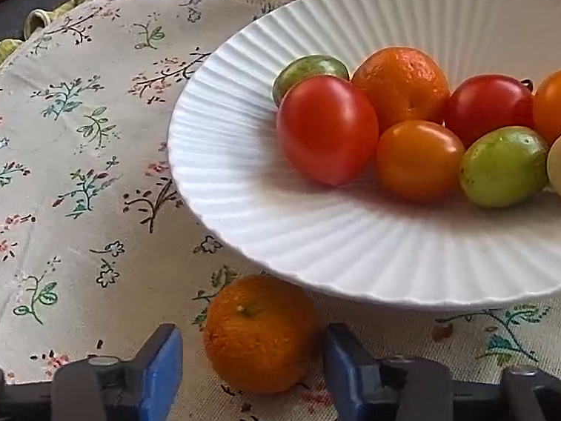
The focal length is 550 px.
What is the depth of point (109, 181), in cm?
27.8
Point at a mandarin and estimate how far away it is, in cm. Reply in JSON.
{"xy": [262, 335], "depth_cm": 14.3}
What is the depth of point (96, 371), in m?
0.103
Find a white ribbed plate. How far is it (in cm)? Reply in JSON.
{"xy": [403, 276], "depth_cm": 14.9}
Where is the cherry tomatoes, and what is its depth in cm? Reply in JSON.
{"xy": [329, 138], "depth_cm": 19.2}
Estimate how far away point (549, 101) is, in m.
0.176
